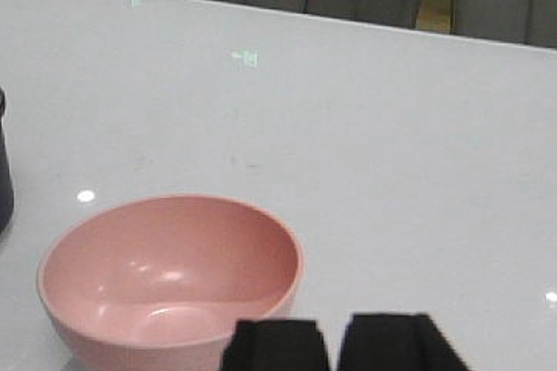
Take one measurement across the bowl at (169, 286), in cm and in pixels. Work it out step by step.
Real size ≈ 13.1 cm
Edges: (77, 359), (254, 206)
Size in pixels = √((254 − 77)² + (359 − 206)²) = 234 px
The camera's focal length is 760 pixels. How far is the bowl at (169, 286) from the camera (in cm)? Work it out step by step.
Depth = focal length × real size / size in pixels = 760 × 13.1 / 234 = 42.5 cm
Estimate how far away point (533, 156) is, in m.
0.640
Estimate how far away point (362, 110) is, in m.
0.714
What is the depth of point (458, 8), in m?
1.203
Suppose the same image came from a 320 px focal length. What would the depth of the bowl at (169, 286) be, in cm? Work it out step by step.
Depth = focal length × real size / size in pixels = 320 × 13.1 / 234 = 17.9 cm
